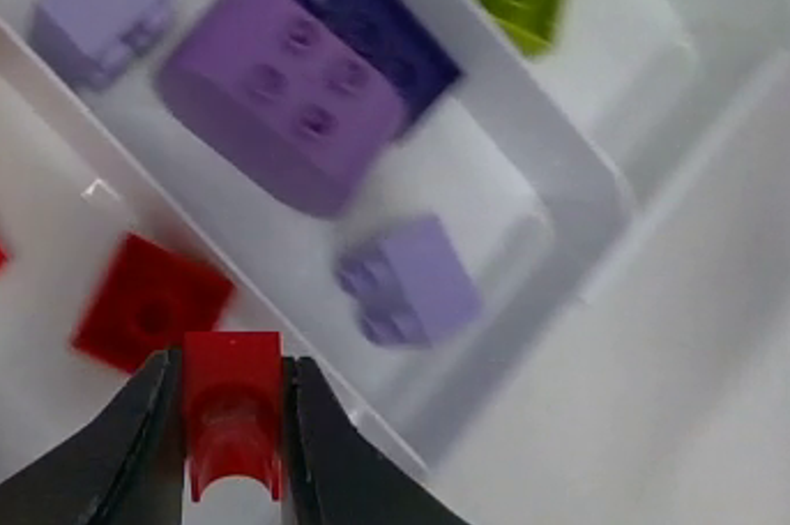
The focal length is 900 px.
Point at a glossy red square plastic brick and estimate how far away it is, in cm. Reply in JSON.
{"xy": [160, 293], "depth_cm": 22.5}
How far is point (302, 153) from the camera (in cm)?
22.5
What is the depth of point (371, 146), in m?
0.237
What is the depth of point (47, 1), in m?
0.216
